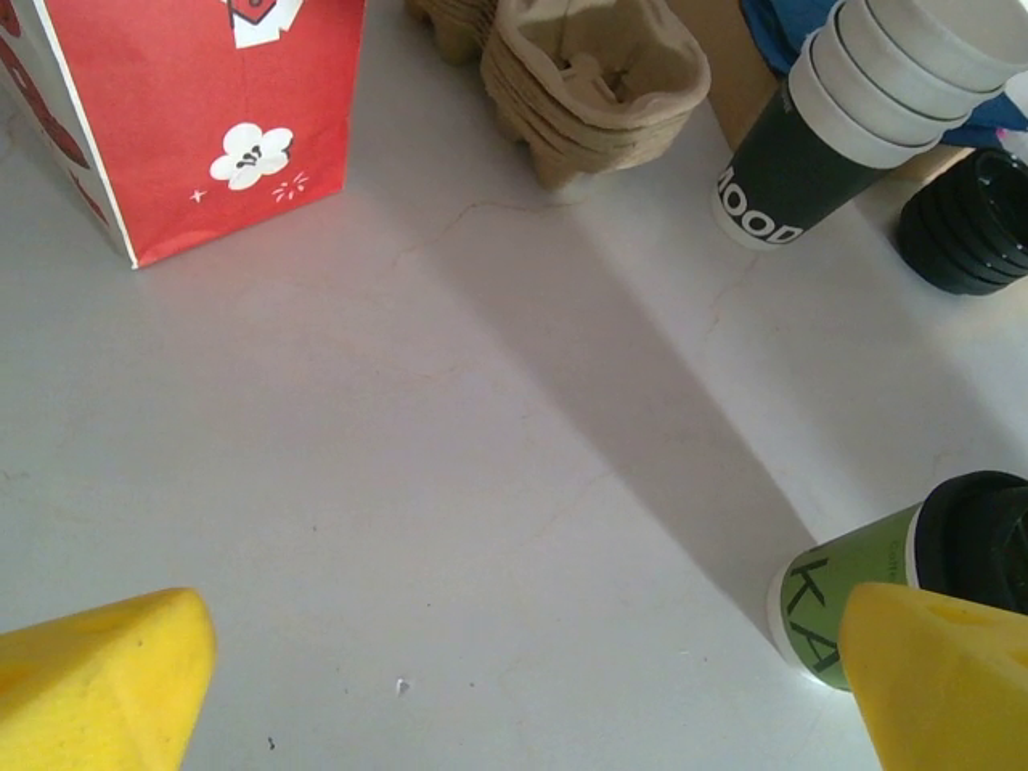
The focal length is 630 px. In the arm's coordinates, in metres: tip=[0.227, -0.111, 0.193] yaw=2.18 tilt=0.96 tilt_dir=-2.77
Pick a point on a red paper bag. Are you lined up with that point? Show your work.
Red paper bag: at (195, 116)
Spot straight below the gripper: (375, 674)
Error right in the picture ~ -0.093 m
Error up in the picture ~ 0.180 m
Picture right, in the arm's axes = (cos(yaw), sin(yaw)) = (cos(2.18), sin(2.18)) = (-0.572, 0.820)
Picture up, in the arm's axes = (-sin(yaw), cos(yaw)) = (-0.820, -0.572)
Move = error right * picture right + error up * picture up = -0.093 * (-0.572, 0.820) + 0.180 * (-0.820, -0.572) = (-0.094, -0.179) m
New position = tip + move = (0.227, -0.111) + (-0.094, -0.179) = (0.133, -0.290) m
Distance to move = sqrt((-0.094)**2 + (-0.179)**2) = 0.202 m
Lined up (within 0.02 m)? 0.202 >= 0.02, so no
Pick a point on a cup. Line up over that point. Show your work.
Cup: at (911, 546)
Spot straight below the gripper: (375, 674)
Error right in the picture ~ 0.179 m
Error up in the picture ~ 0.041 m
Picture right, in the arm's axes = (cos(yaw), sin(yaw)) = (cos(2.18), sin(2.18)) = (-0.572, 0.820)
Picture up, in the arm's axes = (-sin(yaw), cos(yaw)) = (-0.820, -0.572)
Move = error right * picture right + error up * picture up = 0.179 * (-0.572, 0.820) + 0.041 * (-0.820, -0.572) = (-0.136, 0.123) m
New position = tip + move = (0.227, -0.111) + (-0.136, 0.123) = (0.091, 0.012) m
Distance to move = sqrt((-0.136)**2 + 0.123**2) = 0.183 m
Lined up already (within 0.02 m)? 0.183 >= 0.02, so no
